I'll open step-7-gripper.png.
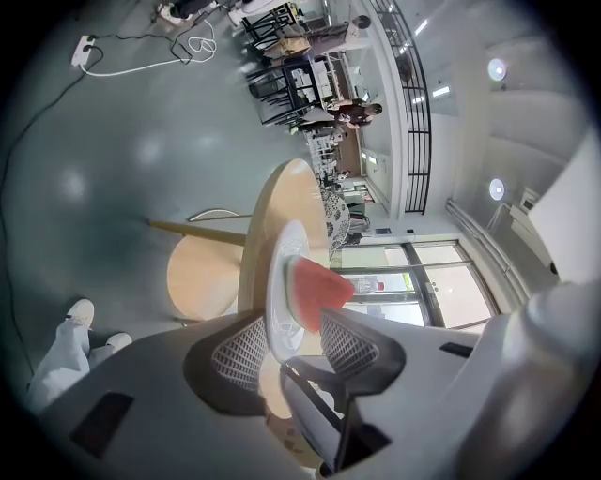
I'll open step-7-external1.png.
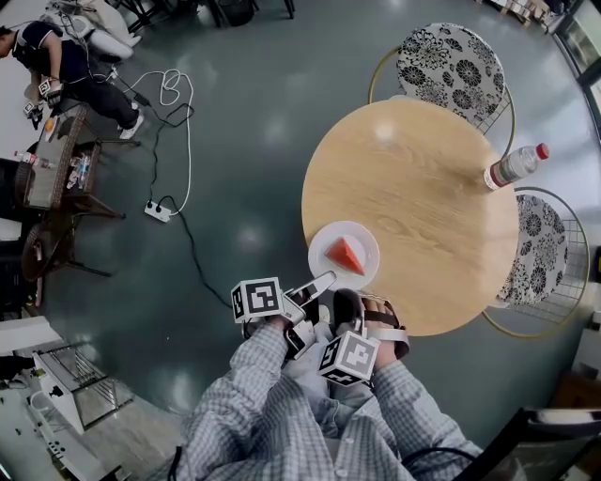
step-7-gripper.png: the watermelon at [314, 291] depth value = 0.4 feet
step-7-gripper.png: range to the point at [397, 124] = 8.1 feet
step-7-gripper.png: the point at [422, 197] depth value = 11.0 feet
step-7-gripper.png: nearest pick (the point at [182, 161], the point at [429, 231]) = the point at [182, 161]
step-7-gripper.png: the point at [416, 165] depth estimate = 9.7 feet
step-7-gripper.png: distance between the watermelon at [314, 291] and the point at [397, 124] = 14.7 feet
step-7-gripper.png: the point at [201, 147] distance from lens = 2.2 feet
